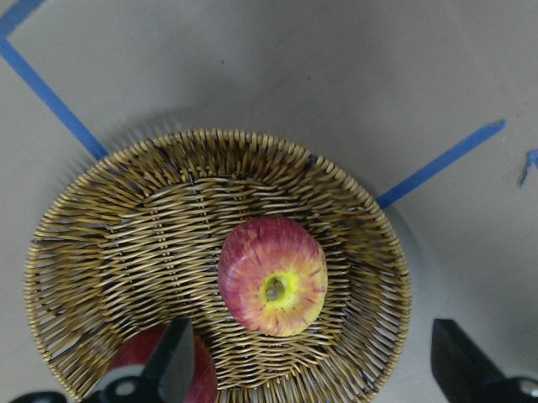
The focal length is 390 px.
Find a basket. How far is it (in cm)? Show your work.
Location: (126, 247)
Edge pixels: (27, 261), (407, 269)
Apparent span = √((407 - 27)² + (269 - 261)²) = 380 px
Real span ≈ 23.0 cm
Depth = focal length · real span / apparent span = 390 · 23.0 / 380 = 23.6 cm
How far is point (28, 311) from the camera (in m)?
0.237
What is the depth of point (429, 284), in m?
0.292
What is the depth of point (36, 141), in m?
0.240
